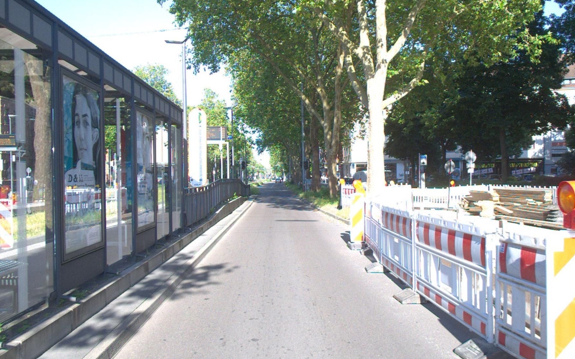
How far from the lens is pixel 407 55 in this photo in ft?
60.8

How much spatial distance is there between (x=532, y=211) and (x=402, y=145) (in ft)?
137

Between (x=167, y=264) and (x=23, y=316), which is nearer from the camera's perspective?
(x=23, y=316)

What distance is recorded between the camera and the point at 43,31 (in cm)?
472

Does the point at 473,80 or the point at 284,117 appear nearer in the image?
the point at 473,80

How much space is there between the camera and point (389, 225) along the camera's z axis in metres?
8.44

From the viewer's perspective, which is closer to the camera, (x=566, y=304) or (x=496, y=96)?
(x=566, y=304)

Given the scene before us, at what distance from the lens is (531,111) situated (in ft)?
115

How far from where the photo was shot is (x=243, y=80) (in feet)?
157

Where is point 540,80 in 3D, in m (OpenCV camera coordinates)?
(16.26, -6.09, 33.79)

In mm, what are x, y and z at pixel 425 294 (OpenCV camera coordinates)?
(1713, 1358, 6520)

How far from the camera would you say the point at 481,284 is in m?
4.93

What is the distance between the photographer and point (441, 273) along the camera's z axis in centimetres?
598

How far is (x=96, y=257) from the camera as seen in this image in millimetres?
5858

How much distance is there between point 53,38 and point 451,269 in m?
4.61

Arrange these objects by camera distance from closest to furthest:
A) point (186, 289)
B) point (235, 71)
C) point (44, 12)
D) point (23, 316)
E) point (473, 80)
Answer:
1. point (23, 316)
2. point (44, 12)
3. point (186, 289)
4. point (473, 80)
5. point (235, 71)

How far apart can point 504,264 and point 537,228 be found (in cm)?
1326

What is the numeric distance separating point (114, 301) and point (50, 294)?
2.69ft

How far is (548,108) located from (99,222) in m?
35.1

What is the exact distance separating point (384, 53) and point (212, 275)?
11.1 meters

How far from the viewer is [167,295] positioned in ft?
22.0

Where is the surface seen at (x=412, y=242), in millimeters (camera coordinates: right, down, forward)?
(1666, 799, 7028)

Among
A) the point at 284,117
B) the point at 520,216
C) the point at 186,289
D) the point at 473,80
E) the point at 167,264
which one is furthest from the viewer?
the point at 284,117
